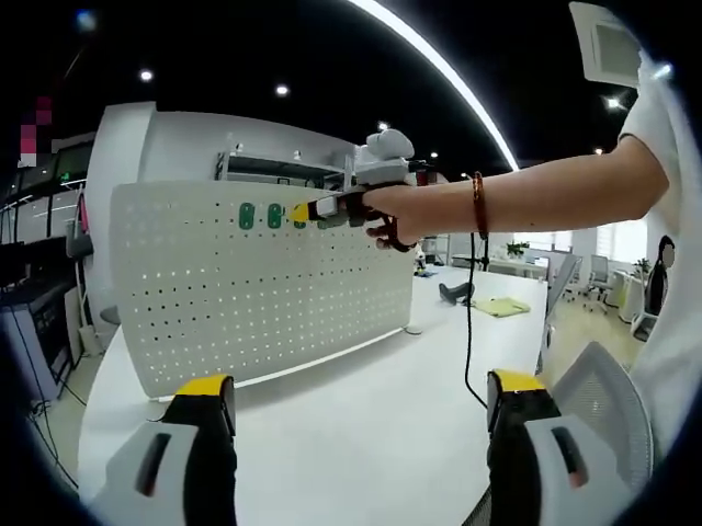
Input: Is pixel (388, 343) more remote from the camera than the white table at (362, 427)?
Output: Yes.
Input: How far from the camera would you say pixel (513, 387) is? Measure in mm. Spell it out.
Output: Seventy-eight millimetres.
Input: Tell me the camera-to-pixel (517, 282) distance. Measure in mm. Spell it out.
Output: One thousand four hundred ten millimetres.
